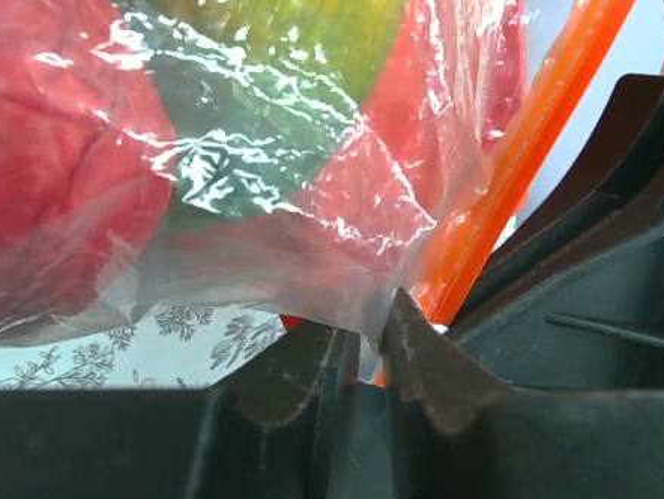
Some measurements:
How far into the scene is the point at (194, 41), counting from the camera?
Answer:
It's about 8.2 cm away.
The point at (194, 41) and the point at (159, 72): distance?
Answer:
I get 0.6 cm.
How far into the scene is the point at (368, 154), counting from the camera?
Answer:
I'd say 10.6 cm.
Depth of the point at (159, 72) from the viewer?
Answer:
I'd say 8.1 cm.
Range to the point at (467, 227)?
Answer:
The point at (467, 227) sits about 14.1 cm away.
